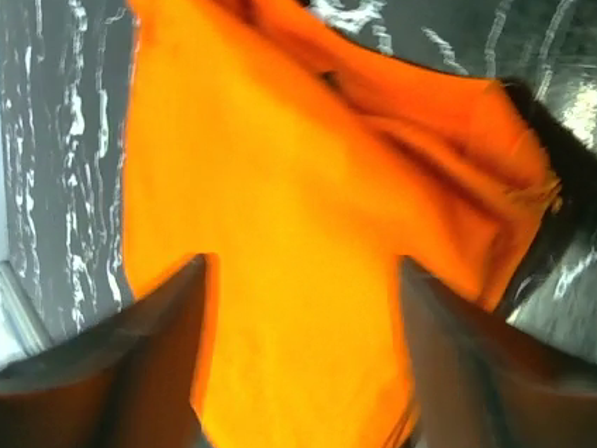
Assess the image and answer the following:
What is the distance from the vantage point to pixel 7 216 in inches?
26.85

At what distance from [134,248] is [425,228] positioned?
0.219 metres

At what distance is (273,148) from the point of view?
0.207 m

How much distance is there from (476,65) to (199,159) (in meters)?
0.135

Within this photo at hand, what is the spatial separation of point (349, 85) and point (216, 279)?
11.3cm

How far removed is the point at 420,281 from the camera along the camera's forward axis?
12.3cm

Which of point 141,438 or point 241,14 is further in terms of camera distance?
point 241,14

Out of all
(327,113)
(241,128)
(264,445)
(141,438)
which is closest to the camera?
(141,438)

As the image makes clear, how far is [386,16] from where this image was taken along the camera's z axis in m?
0.189

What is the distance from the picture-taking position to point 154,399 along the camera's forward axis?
0.319ft

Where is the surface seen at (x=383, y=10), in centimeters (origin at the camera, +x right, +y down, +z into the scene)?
(3.0, -7.5, 19.0)

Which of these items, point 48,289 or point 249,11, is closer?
point 249,11

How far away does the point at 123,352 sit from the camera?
0.083m

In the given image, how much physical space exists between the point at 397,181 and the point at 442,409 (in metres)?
0.080

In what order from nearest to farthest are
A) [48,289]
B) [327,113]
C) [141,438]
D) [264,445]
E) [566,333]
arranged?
1. [141,438]
2. [566,333]
3. [327,113]
4. [264,445]
5. [48,289]

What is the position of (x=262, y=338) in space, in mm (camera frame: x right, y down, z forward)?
(-16, 49, 243)

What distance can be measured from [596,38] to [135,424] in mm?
140

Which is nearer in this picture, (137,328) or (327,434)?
(137,328)

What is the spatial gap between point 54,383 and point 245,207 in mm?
168

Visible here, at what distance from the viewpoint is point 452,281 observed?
0.161 metres

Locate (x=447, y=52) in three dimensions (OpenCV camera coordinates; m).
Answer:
(0.048, -0.055, 0.174)

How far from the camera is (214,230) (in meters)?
0.255

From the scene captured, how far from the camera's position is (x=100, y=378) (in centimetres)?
7.4
